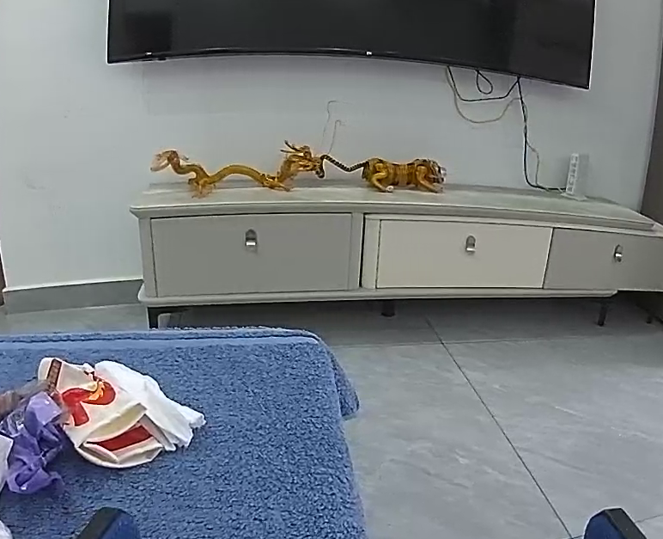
> please estimate depth for point (185,287)
Report lengths in m. A rough figure will do. Answer in JSON.
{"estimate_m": 1.4}
> Which object has the greater depth, point (593,121) or point (111,57)? Answer in JSON.
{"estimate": "point (593,121)"}
> Looking at this photo, what's the depth of point (397,342)? Report lengths in m. A rough figure will do. Answer in JSON.
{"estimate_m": 1.5}
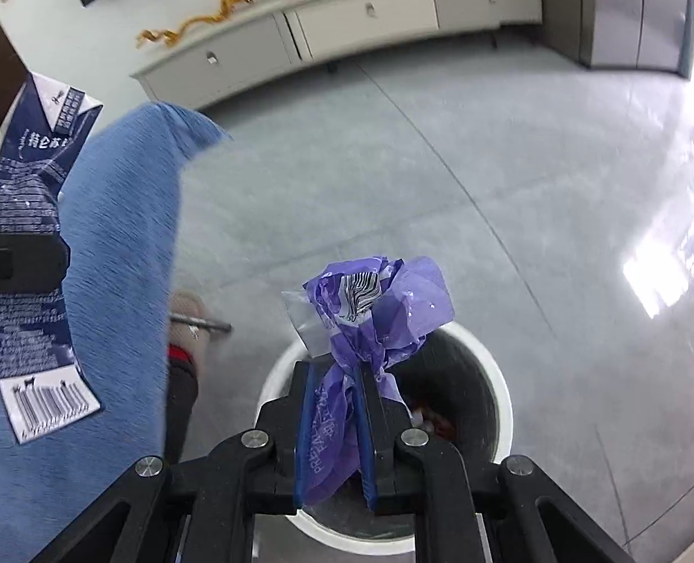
> please estimate depth for point (257,249)
Report lengths in m. A rough figure will do. Answer in JSON.
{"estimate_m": 0.8}
> Which object has the greater depth, point (586,248) or point (135,61)? Answer in JSON.
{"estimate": "point (135,61)"}
> Looking at this photo, what's the depth of point (431,248)? Report lengths in m. A rough figure will do. Answer in JSON.
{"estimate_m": 0.7}
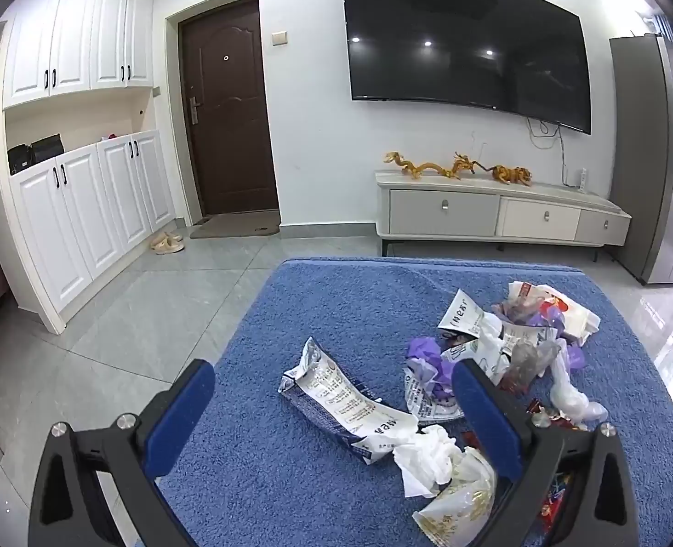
> please estimate depth for point (362,43)
Report lengths in m. A rough figure will do. Answer in JSON.
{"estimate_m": 1.1}
> Which object has the greater depth, point (487,392) or point (94,327)? Answer in JSON.
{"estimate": "point (94,327)"}
> Looking at this photo, what's the depth of point (507,101)? Report lengths in m. A rough figure will do. Answer in JSON.
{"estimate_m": 1.1}
